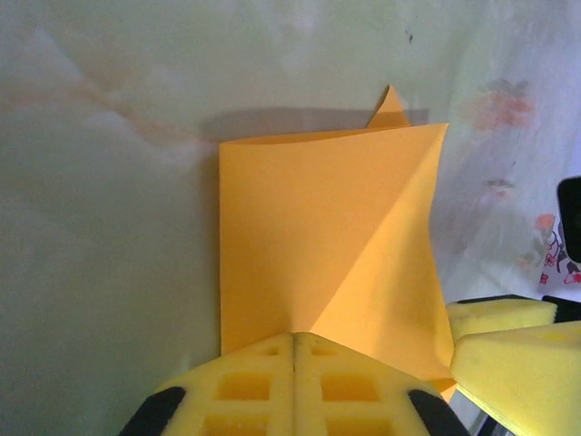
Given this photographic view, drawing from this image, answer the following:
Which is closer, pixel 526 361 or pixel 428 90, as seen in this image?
pixel 526 361

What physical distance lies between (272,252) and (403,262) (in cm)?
6.7

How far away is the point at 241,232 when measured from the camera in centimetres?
7.4

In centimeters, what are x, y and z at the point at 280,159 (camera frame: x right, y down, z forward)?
(-0.2, -1.3, 7.7)

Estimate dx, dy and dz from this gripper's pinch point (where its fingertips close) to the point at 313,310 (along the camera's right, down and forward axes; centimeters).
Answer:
(0.5, -0.5, 0.1)

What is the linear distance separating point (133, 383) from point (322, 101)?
7.2 cm

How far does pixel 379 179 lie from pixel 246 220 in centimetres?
5.0

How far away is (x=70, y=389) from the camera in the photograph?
0.185 feet

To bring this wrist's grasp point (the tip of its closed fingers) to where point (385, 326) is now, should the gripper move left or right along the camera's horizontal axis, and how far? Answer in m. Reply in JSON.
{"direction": "right", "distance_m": 0.033}

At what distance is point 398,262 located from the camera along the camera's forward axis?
126mm

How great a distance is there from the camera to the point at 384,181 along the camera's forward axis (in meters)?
0.109

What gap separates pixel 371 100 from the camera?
4.01 inches

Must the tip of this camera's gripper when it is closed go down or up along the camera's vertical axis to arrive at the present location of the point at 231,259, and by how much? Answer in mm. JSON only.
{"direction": "up", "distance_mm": 21}

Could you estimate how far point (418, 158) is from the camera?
0.404ft

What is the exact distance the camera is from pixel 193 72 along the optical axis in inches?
2.39

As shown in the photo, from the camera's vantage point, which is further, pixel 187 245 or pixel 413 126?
pixel 413 126

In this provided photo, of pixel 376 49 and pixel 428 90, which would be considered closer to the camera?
pixel 376 49

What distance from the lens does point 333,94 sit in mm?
89

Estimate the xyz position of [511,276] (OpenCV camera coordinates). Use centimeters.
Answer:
(21.3, 5.7, 34.0)

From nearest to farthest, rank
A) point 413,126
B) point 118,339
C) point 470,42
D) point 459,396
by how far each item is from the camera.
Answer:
point 118,339 → point 413,126 → point 470,42 → point 459,396

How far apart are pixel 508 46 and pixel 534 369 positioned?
16.3cm

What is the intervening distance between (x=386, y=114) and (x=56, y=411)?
0.343 feet

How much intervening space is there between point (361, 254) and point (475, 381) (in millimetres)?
56

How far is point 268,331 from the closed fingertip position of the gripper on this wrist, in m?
0.012

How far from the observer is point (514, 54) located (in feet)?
0.646

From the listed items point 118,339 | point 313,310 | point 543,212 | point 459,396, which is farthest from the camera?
point 543,212

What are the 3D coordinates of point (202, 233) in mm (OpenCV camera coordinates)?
(-17, 3, 69)
